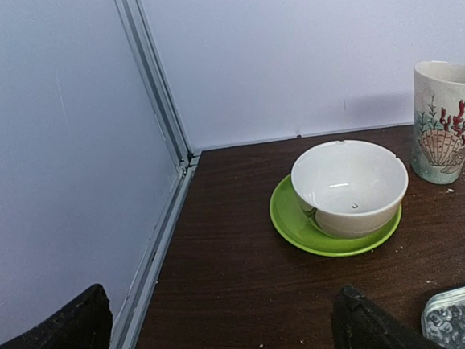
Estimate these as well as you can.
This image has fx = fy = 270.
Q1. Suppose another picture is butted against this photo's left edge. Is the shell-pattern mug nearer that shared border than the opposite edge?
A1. no

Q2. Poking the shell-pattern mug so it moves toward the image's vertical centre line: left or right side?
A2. right

